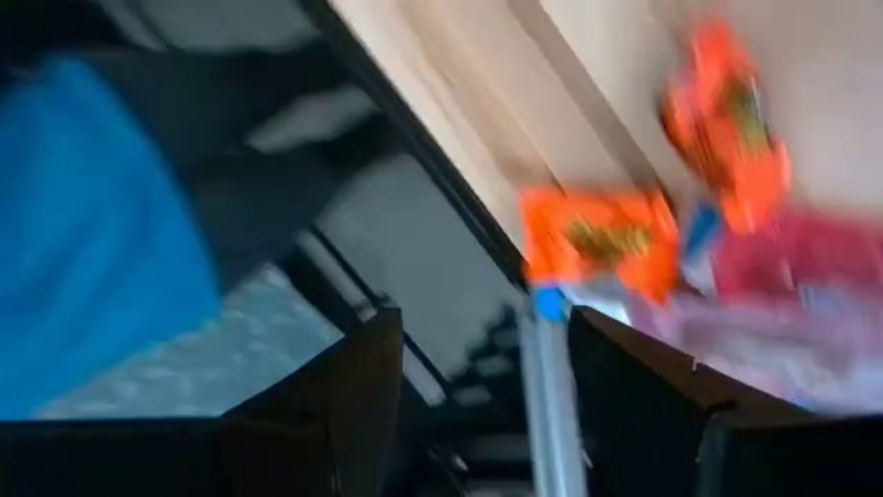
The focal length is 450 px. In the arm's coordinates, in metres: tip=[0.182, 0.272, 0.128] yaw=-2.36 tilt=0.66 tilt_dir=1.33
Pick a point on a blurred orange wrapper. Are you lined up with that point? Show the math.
Blurred orange wrapper: pixel (596, 246)
Going straight down, the gripper lands at: (647, 127)
Error right in the picture ≈ -0.003 m
Error up in the picture ≈ -0.052 m
Picture right, in the arm's axes = (cos(yaw), sin(yaw)) = (cos(-2.36), sin(-2.36)) = (-0.710, -0.704)
Picture up, in the arm's axes = (-sin(yaw), cos(yaw)) = (0.704, -0.710)
Move = error right × picture right + error up × picture up = -0.003 × (-0.710, -0.704) + (-0.052) × (0.704, -0.710) = (-0.034, 0.039) m
Goal = tip + move = (0.182, 0.272) + (-0.034, 0.039) = (0.148, 0.311) m
Distance to move = √((-0.034)² + 0.039²) = 0.052 m
Lined up (within 0.02 m)? 0.052 ≥ 0.02, so no
